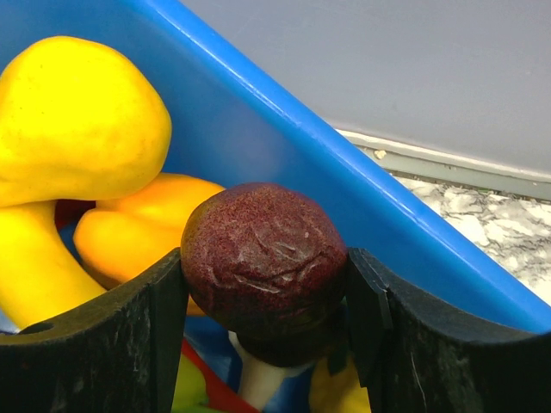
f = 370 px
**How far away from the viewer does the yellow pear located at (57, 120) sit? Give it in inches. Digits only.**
5.2

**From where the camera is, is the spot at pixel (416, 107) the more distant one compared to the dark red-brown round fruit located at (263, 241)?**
yes

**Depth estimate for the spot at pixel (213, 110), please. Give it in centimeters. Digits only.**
16.8

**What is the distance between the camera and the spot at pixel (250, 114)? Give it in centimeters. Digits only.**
15.9

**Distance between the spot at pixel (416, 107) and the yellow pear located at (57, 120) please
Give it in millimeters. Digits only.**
252

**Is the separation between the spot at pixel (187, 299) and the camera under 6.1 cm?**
no

